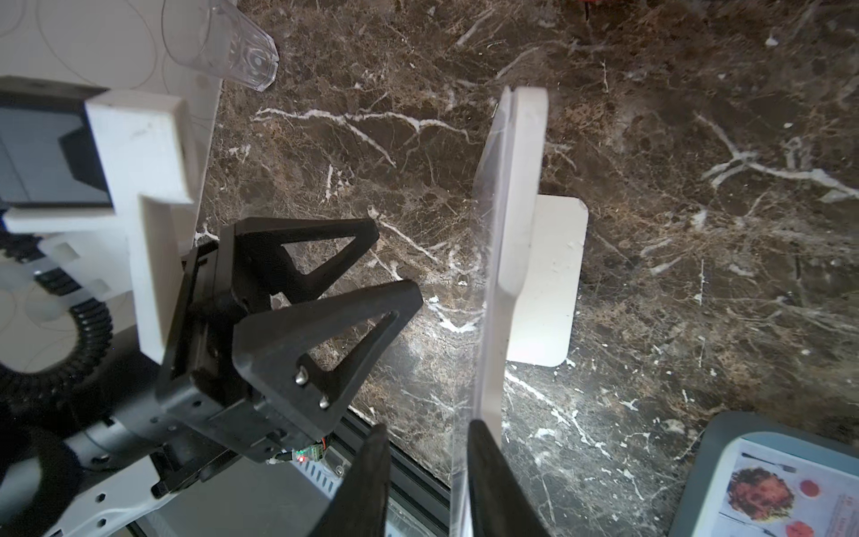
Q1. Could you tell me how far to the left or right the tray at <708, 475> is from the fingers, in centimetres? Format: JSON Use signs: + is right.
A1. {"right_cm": 20.8}

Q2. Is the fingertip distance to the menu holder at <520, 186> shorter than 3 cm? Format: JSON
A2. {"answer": false}

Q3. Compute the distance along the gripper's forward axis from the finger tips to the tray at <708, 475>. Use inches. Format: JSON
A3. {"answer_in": 2.9}

